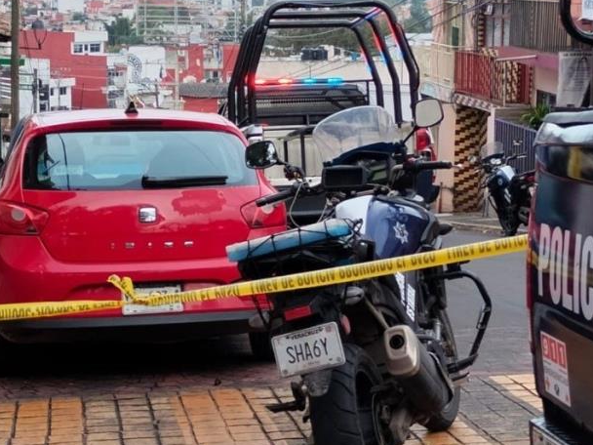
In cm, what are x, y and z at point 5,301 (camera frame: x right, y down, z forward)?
(-157, 42, 745)

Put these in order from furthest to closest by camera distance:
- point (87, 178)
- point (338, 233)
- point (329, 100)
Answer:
point (329, 100), point (87, 178), point (338, 233)

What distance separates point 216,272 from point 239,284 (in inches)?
86.4

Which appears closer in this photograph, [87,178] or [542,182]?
[542,182]

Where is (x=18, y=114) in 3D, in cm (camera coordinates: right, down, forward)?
(-754, -293, 3724)

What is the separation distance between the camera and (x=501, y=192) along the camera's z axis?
808cm

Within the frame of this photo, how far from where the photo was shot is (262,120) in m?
15.6

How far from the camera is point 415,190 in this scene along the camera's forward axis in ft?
20.4

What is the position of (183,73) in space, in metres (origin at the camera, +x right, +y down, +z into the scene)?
(-5.63, -7.44, 68.24)

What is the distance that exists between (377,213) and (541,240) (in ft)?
6.76

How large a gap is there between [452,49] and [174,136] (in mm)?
32574

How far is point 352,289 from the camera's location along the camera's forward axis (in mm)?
5081

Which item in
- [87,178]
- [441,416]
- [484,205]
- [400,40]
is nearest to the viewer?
[441,416]

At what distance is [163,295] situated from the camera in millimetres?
7241

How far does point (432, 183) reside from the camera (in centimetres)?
1004

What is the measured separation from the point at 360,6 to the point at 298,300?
911 centimetres

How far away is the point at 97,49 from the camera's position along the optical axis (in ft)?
253

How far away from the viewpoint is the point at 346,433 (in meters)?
4.90

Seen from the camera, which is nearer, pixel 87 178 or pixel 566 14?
pixel 566 14

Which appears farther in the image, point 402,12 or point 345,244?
point 402,12

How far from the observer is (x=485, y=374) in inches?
302

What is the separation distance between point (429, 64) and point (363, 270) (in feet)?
126

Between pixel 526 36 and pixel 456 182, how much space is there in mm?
7009
